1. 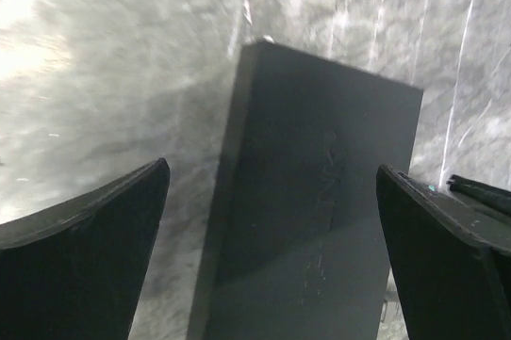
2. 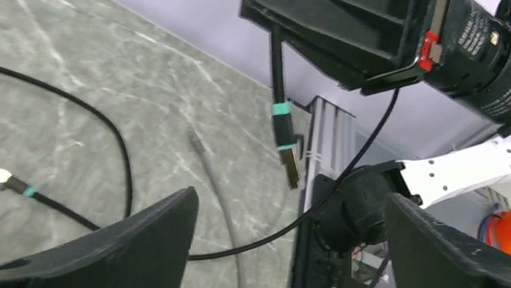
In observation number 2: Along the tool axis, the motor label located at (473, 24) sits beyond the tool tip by 4 inches.
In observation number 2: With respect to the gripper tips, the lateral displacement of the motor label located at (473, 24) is 4 inches right.
